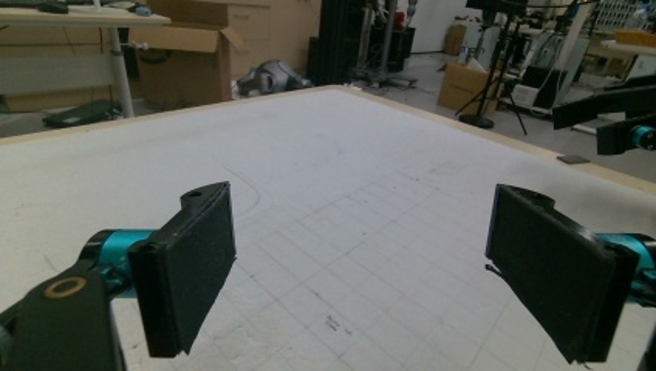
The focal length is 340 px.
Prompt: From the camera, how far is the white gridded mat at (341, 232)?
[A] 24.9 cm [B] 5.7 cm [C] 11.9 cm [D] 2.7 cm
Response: [A]

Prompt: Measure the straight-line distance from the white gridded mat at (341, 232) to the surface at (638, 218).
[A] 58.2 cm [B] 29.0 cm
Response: [B]

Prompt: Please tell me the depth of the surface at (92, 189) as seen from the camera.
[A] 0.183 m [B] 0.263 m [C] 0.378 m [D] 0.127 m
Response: [B]

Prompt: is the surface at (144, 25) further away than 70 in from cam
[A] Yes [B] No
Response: [B]

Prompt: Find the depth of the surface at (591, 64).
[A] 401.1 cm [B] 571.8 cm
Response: [A]

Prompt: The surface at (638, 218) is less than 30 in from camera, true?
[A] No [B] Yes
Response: [B]

